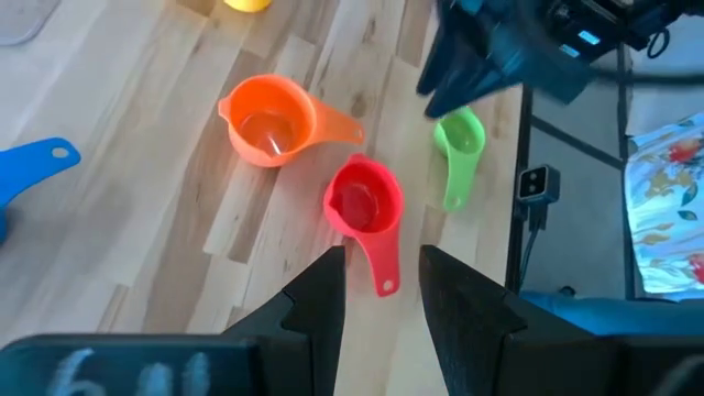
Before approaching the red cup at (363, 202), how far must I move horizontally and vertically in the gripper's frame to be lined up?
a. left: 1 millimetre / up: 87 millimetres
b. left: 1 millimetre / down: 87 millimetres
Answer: b.
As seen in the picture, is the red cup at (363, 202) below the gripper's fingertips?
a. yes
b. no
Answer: b.
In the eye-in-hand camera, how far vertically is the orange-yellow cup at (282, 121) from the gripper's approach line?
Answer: Up: 3 millimetres.
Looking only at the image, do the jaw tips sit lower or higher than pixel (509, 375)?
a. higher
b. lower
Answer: a.
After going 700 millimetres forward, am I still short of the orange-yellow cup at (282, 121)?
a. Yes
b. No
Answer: b.
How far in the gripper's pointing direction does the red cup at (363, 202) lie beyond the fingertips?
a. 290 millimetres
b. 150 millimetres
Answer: a.
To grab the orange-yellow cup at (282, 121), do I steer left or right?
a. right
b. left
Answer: b.
